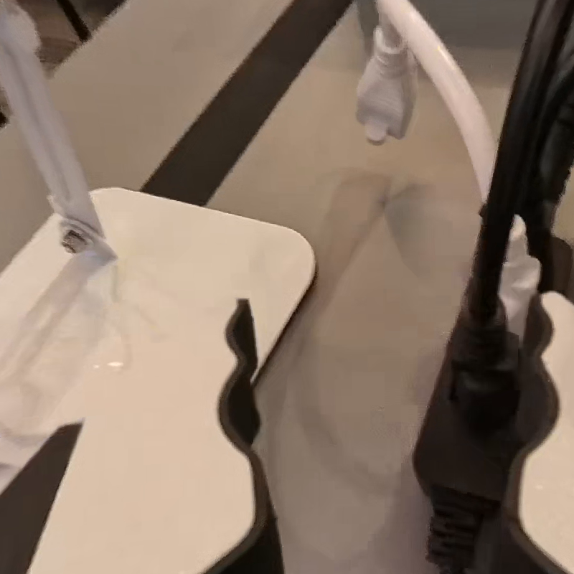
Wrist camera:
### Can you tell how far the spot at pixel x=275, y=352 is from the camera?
26.9 centimeters.

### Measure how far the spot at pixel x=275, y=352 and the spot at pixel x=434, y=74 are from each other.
14.3 centimeters.

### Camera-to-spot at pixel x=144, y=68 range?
44.5 centimeters.

